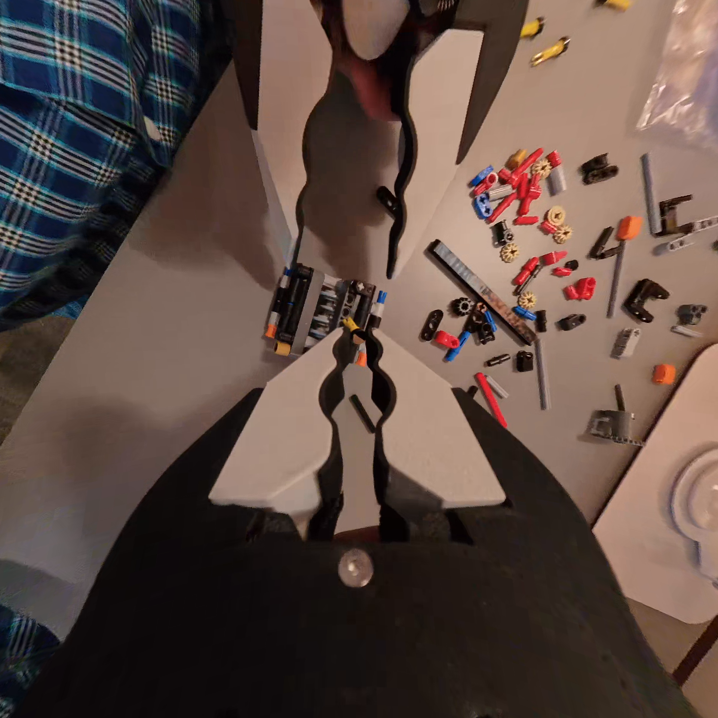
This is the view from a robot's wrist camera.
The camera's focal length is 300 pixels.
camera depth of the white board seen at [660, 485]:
25.2 centimetres
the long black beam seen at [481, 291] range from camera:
20.8 centimetres
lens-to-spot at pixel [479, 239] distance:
21.0 centimetres
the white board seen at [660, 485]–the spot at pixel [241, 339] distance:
35.5 centimetres
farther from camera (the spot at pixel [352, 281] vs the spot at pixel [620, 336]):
the spot at pixel [620, 336]
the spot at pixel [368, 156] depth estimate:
19.4 centimetres
